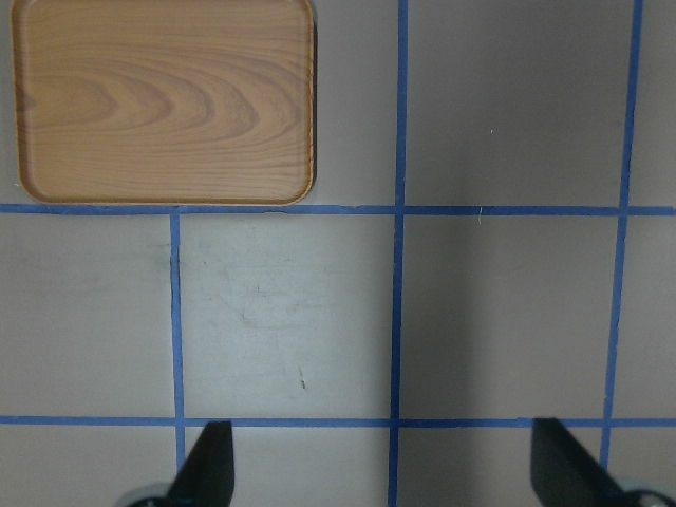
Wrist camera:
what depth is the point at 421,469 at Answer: around 0.556 m
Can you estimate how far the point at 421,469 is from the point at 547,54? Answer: around 0.472 m
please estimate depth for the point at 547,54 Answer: around 0.507 m
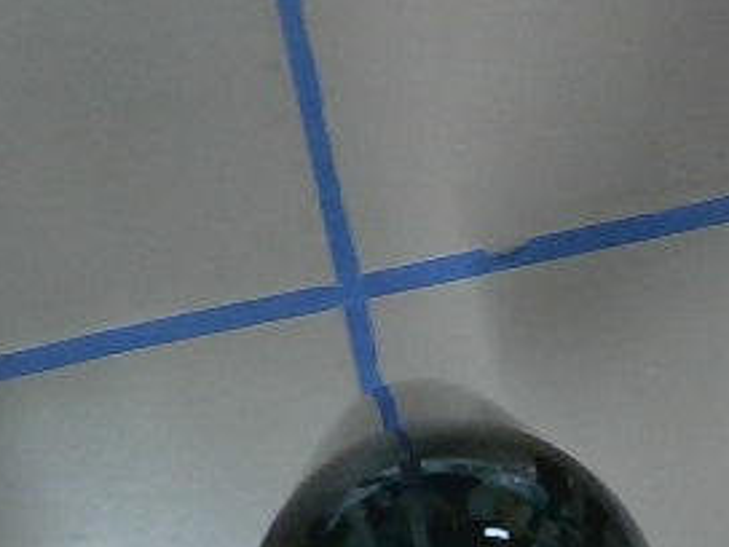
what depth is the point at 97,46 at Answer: around 0.491 m
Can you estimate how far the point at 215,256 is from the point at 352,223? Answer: around 0.055 m
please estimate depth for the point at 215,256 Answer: around 0.488 m
